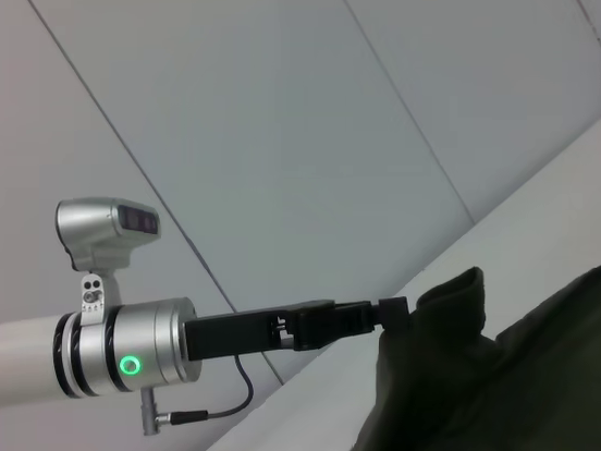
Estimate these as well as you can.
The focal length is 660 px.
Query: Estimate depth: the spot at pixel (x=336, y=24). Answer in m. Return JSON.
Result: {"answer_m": 0.932}
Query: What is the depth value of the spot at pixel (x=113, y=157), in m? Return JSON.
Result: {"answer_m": 0.801}
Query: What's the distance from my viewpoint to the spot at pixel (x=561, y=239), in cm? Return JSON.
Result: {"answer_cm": 76.7}
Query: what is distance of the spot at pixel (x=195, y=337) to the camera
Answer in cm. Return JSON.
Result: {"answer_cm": 46.4}
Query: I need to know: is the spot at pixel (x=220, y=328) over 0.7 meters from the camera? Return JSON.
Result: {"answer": false}
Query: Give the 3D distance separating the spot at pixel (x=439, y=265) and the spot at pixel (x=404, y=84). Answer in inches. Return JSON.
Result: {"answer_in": 10.7}
